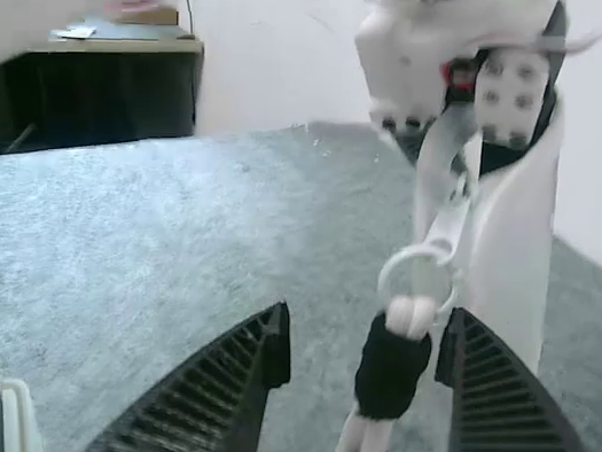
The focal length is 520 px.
I need to know: is point column 200, row 442 nearer the camera than point column 229, row 15 is? -> yes
Camera-to-point column 360, row 264 range? Reply in plain English. -> 40.9 cm.
Could you estimate how far point column 359, row 161 is from the camera? Reply in plain English. -> Close to 56.5 cm.
At what distance from the camera does point column 239, row 216 appear? Reply in plain English. -> It's 45.0 cm away.
